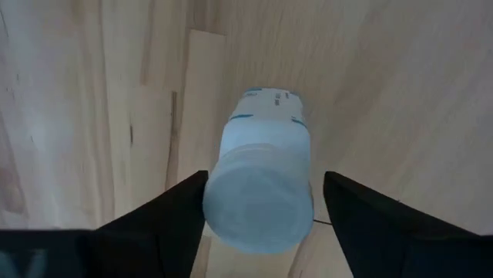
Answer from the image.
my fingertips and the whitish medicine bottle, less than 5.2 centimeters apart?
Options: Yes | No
Yes
